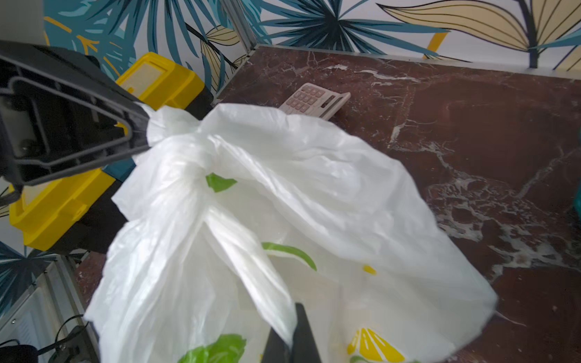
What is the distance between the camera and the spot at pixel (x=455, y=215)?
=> About 0.310 meters from the camera.
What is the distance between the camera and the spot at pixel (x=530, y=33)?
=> About 0.360 meters from the camera.
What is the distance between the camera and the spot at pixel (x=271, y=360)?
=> About 0.065 meters from the camera.
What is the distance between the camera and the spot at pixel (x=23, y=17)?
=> About 0.126 meters from the camera.
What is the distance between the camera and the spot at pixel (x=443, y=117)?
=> About 0.381 meters from the camera.
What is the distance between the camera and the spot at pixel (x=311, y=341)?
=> About 0.072 meters from the camera.
